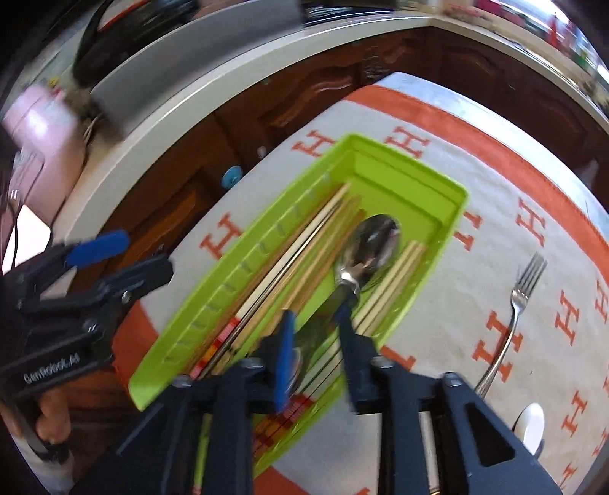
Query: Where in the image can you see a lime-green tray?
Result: (438, 190)
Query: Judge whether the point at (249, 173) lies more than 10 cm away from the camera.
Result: Yep.
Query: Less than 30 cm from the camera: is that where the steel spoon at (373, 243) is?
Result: Yep.
